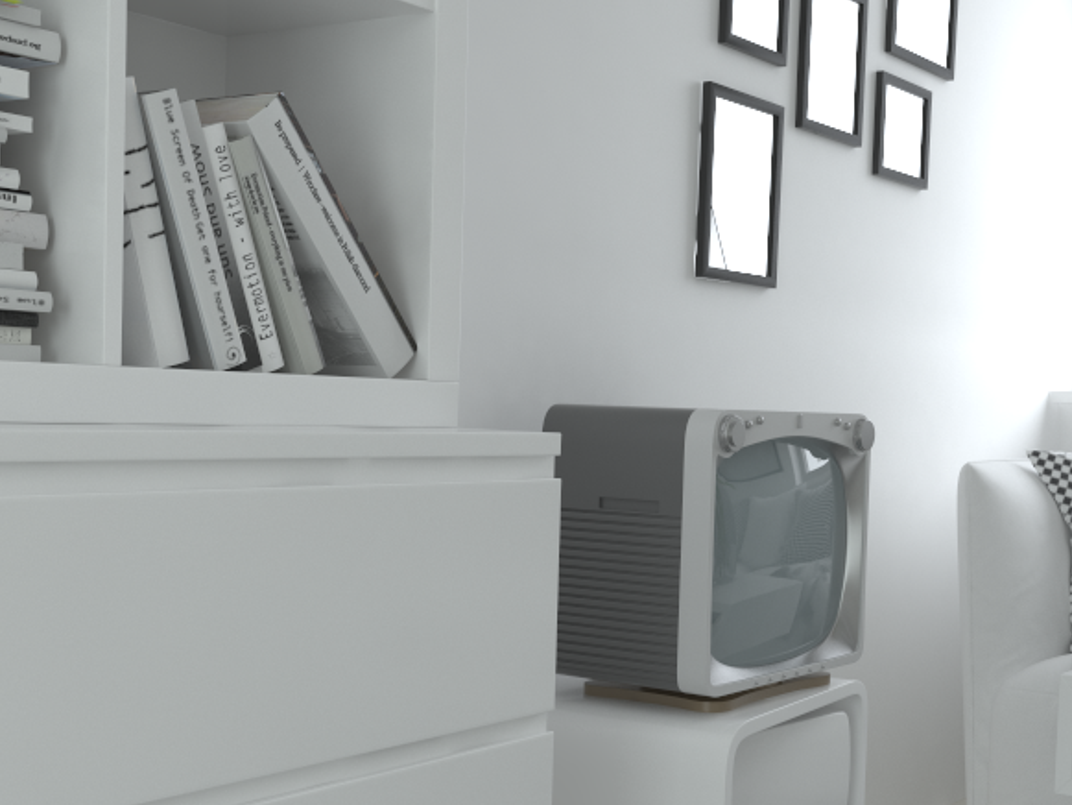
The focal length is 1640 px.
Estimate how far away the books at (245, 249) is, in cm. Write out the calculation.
Edges: (206, 126), (269, 372)
Actual size ≈ 23.3 cm
Apparent size = √((269 - 206)² + (372 - 126)²) = 254 px
Distance from the camera = focal length × actual size / apparent size = 1640 × 23.3 / 254 = 150.4 cm
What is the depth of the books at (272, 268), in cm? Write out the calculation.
Edges: (245, 136), (307, 374)
Actual size ≈ 23.0 cm
Apparent size = √((307 - 245)² + (374 - 136)²) = 246 px
Distance from the camera = focal length × actual size / apparent size = 1640 × 23.0 / 246 = 153.3 cm
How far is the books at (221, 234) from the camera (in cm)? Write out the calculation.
Edges: (196, 104), (257, 370)
Actual size ≈ 24.6 cm
Apparent size = √((257 - 196)² + (370 - 104)²) = 273 px
Distance from the camera = focal length × actual size / apparent size = 1640 × 24.6 / 273 = 147.8 cm
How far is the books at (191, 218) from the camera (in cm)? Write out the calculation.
Edges: (166, 90), (218, 370)
Actual size ≈ 25.2 cm
Apparent size = √((218 - 166)² + (370 - 90)²) = 285 px
Distance from the camera = focal length × actual size / apparent size = 1640 × 25.2 / 285 = 145.0 cm
